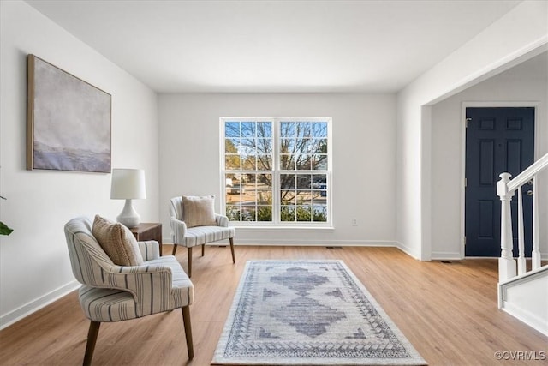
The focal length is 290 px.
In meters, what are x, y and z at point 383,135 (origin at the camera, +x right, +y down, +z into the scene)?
(1.81, -0.79, 4.83)

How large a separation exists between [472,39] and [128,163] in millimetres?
4264

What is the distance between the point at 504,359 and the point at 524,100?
369cm

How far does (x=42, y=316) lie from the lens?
2361 mm

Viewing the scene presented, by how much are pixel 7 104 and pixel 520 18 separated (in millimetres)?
4091

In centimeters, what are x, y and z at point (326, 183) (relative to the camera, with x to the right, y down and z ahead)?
(90, 0, 500)

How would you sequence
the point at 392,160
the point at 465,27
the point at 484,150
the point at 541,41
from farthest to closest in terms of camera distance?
the point at 392,160 > the point at 484,150 > the point at 465,27 > the point at 541,41

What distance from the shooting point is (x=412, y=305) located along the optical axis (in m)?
2.57

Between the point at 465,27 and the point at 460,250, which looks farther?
the point at 460,250

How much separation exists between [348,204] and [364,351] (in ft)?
10.3

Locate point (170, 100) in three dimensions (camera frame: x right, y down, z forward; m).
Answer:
(-1.72, -1.37, 4.85)

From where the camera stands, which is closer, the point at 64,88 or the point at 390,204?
the point at 64,88

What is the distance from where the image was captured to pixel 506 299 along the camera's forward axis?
8.15ft

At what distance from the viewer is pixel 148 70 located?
384cm

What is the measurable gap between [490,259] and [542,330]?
2.20 meters

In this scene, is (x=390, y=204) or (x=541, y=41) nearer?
(x=541, y=41)

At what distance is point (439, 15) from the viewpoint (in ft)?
8.34

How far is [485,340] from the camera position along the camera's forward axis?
2.01m

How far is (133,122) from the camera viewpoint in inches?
160

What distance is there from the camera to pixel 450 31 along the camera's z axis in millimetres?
2805

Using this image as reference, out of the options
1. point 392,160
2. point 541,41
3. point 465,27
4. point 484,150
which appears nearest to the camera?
point 541,41

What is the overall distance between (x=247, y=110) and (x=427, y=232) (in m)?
3.28

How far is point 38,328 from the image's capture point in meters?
2.17
